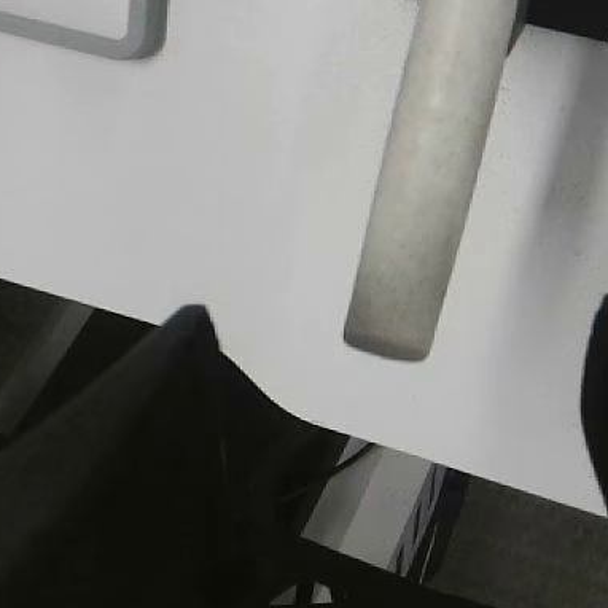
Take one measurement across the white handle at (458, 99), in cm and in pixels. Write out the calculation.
Real size ≈ 1.7 cm
Opposite edges: (402, 86), (492, 108)
Size in the image = √((492 - 402)² + (108 - 86)²) = 93 px
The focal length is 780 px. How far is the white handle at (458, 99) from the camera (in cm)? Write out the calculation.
Depth = focal length × real size / size in the image = 780 × 1.7 / 93 = 14.3 cm
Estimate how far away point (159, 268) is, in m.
0.333
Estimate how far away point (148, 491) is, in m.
0.088
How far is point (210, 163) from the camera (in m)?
0.314
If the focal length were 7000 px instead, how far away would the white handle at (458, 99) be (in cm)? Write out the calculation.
Depth = focal length × real size / size in the image = 7000 × 1.7 / 93 = 128.0 cm
